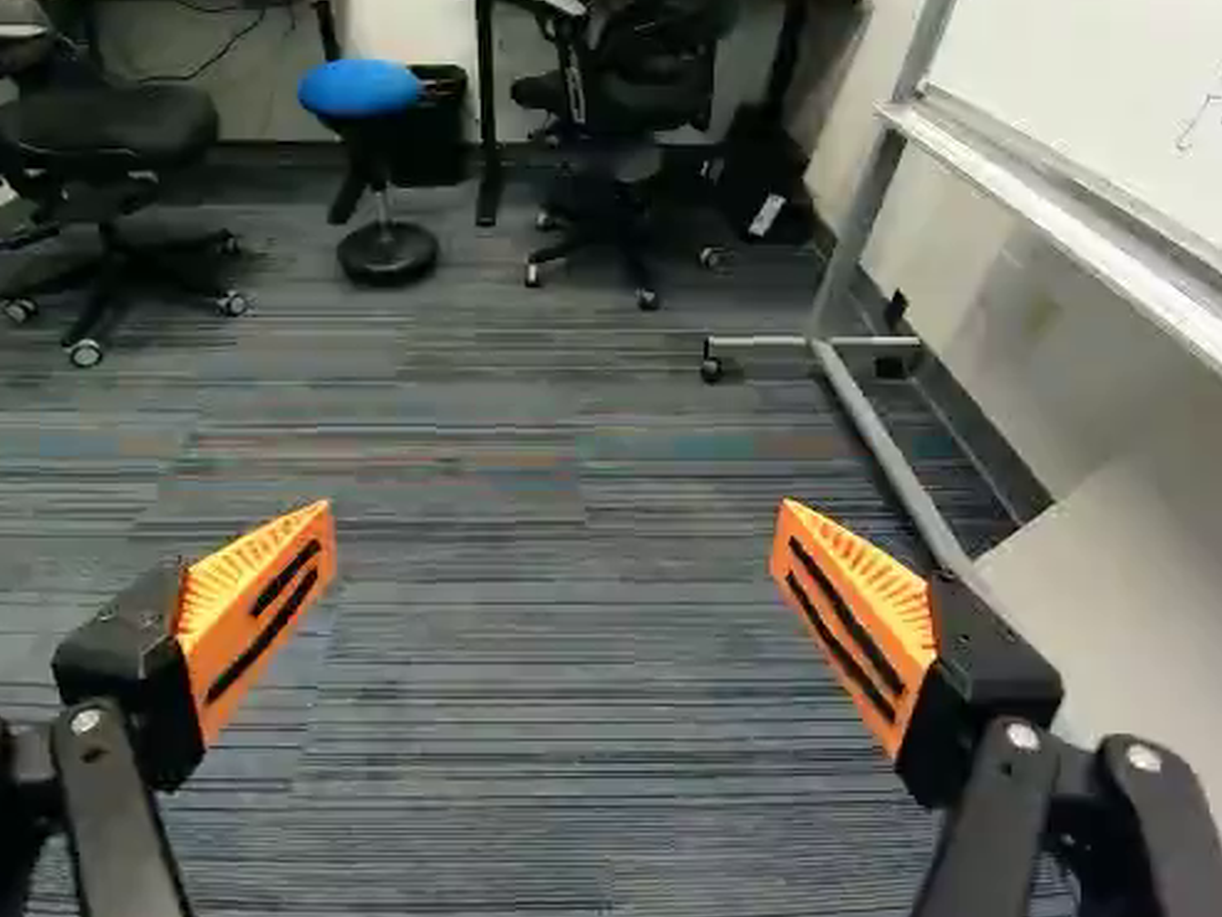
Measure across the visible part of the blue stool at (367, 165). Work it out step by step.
Physical size ~ 60.5 cm
Edge pixels: (356, 61), (380, 282)
Apparent size = sqrt((380 - 356)**2 + (282 - 61)**2) = 222 px
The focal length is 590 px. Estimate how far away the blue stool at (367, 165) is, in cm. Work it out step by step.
Distance from the camera = focal length * physical size / apparent size = 590 * 60.5 / 222 = 160.8 cm
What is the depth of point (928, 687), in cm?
11.2
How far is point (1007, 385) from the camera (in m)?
1.246
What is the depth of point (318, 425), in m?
1.422
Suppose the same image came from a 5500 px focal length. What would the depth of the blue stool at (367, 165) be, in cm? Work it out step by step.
Distance from the camera = focal length * physical size / apparent size = 5500 * 60.5 / 222 = 1498.9 cm
